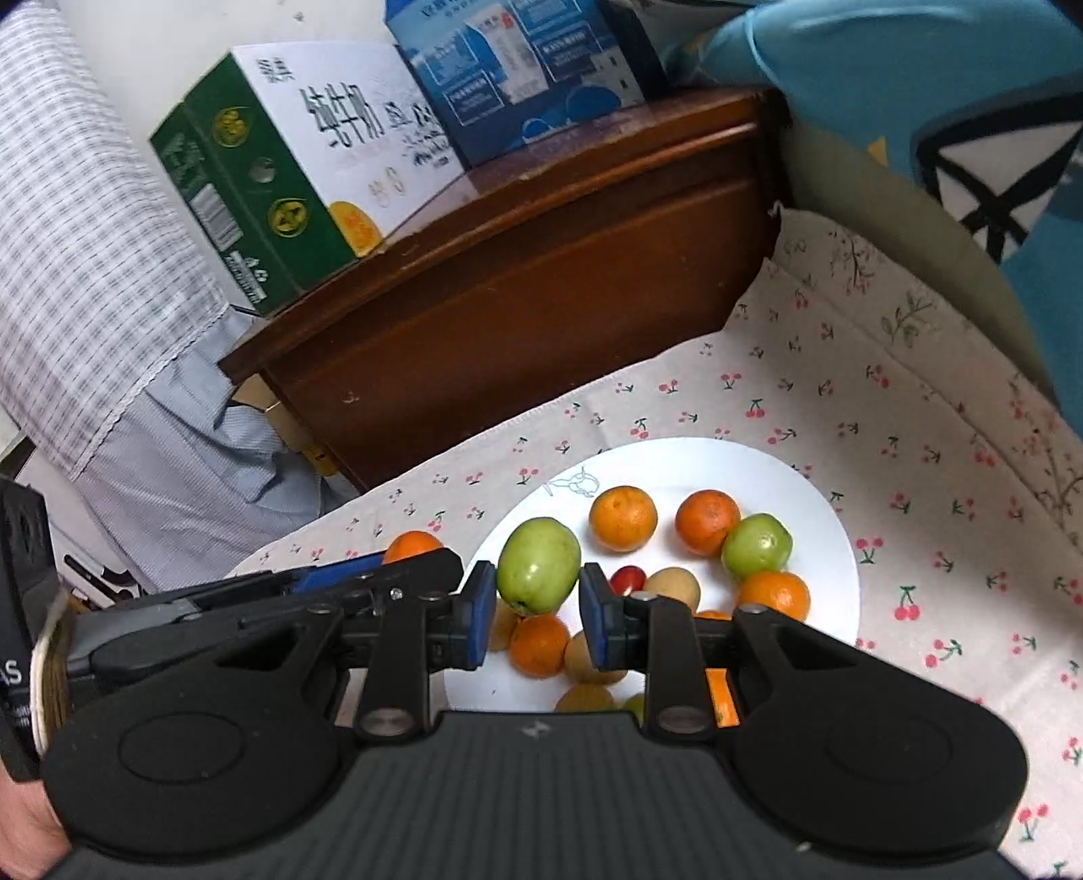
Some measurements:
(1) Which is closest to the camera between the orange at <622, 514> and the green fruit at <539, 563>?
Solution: The green fruit.
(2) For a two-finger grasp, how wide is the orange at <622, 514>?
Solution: 3.3cm.
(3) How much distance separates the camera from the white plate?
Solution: 27.5cm.
